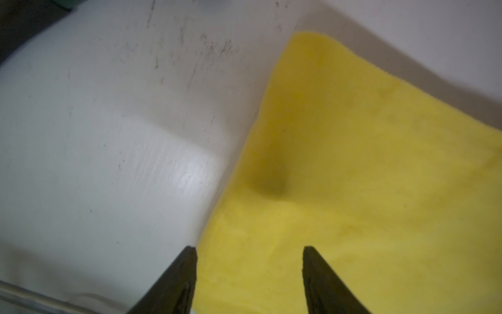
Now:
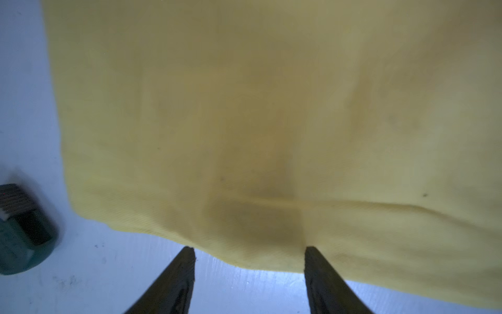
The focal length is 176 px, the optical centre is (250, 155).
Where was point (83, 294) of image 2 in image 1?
[235, 68]
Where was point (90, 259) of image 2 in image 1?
[264, 18]
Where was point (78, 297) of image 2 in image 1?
[227, 70]
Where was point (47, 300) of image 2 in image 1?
[184, 65]
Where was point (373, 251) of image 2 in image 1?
out of view
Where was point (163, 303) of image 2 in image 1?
on the gripper
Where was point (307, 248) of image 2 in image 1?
on the gripper
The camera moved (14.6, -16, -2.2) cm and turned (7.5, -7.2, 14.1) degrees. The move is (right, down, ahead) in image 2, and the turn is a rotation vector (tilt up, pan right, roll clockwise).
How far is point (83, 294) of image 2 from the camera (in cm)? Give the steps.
Match in image 1: (235, 68)
Lens distortion: small, but non-square pixels can throw off triangulation
Depth ≈ 16.0 cm
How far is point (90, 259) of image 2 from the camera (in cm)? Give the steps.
Match in image 1: (264, 18)
Lens distortion: small, but non-square pixels can throw off triangulation
Depth ≈ 15.4 cm
